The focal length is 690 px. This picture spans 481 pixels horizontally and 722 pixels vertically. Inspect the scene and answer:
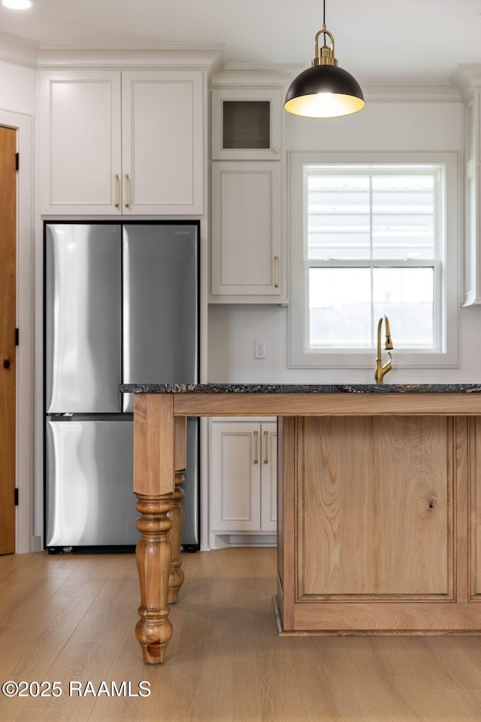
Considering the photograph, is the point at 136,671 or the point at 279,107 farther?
the point at 279,107

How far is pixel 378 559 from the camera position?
2.43 m

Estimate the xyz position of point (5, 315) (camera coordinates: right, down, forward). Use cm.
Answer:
(-129, -25, 378)

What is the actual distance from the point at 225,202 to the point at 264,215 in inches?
9.7

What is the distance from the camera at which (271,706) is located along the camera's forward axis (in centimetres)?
190

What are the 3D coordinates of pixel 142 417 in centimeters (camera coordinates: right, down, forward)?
(-31, 18, 216)

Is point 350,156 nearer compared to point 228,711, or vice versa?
point 228,711

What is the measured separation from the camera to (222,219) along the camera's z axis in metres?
4.10

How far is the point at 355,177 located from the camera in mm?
4395

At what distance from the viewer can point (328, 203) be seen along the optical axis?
439cm

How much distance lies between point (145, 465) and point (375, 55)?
296 centimetres

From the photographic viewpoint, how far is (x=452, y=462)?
242cm

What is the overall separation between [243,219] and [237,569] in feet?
6.51

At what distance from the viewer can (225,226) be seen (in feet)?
13.5

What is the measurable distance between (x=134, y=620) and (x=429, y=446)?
1.29 m

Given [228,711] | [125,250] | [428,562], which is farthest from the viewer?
[125,250]

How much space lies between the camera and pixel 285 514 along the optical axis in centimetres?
243

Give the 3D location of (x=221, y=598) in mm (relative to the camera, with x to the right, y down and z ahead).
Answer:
(-81, 1002, 2916)

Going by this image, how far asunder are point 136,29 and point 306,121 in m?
1.19

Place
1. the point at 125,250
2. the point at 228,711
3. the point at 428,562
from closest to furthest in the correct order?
the point at 228,711 → the point at 428,562 → the point at 125,250

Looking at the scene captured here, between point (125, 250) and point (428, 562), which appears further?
point (125, 250)

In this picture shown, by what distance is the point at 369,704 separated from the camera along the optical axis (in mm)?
1915

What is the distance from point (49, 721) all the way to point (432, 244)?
3523 mm
